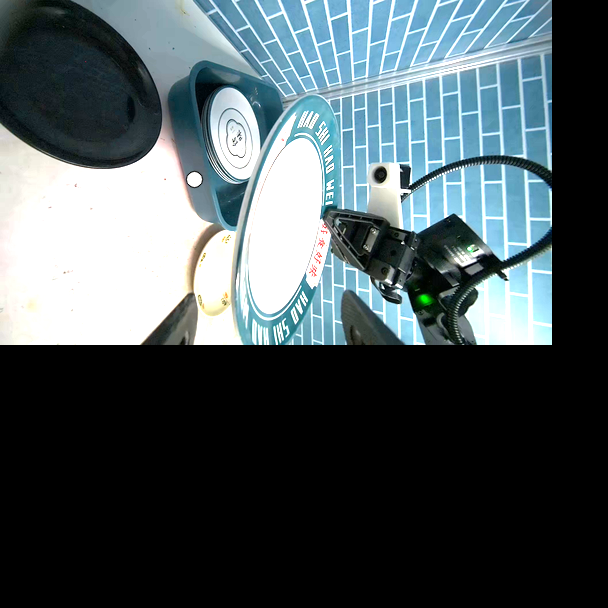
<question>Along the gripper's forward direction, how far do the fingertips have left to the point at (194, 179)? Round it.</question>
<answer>8 inches</answer>
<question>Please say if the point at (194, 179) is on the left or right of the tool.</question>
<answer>left</answer>
